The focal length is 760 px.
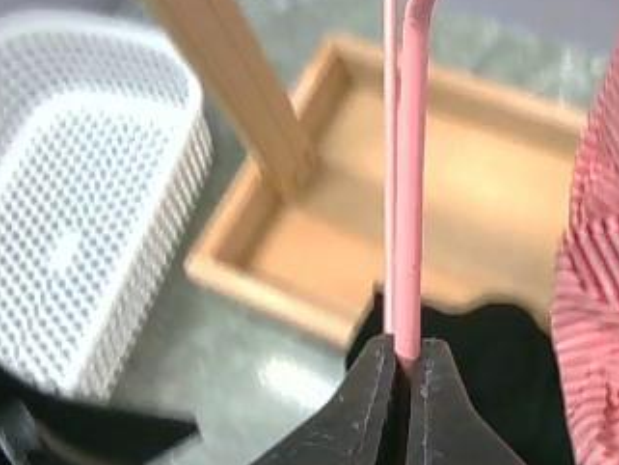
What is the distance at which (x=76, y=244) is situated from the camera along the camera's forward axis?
690mm

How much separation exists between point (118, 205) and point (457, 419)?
627 millimetres

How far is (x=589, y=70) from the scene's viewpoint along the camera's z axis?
0.628 m

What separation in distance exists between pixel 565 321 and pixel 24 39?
522 millimetres

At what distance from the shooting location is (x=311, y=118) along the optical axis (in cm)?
64.4

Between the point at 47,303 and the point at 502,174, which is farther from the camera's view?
the point at 47,303

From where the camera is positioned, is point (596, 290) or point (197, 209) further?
point (197, 209)

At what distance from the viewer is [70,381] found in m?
0.551

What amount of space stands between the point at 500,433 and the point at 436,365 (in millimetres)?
381

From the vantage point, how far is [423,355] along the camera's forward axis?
0.128 meters

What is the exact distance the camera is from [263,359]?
603 mm

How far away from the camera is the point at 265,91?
54.4cm

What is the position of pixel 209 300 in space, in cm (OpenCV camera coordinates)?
(-7.9, 5.5, 63.7)

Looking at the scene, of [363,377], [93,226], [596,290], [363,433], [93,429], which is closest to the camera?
[363,433]

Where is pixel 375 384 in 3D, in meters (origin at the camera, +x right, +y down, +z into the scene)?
(0.010, 0.023, 0.113)

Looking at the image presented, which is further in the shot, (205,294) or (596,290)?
(205,294)

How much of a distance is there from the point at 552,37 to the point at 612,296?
29.9 centimetres

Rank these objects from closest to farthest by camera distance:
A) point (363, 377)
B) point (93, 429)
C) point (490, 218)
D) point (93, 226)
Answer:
point (363, 377) → point (93, 429) → point (490, 218) → point (93, 226)

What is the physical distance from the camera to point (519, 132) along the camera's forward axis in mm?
599

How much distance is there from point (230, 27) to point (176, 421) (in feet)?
0.782

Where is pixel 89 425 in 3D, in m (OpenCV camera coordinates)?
(-0.103, 0.092, 0.378)

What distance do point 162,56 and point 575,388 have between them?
1.391 feet

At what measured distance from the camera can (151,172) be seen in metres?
0.699
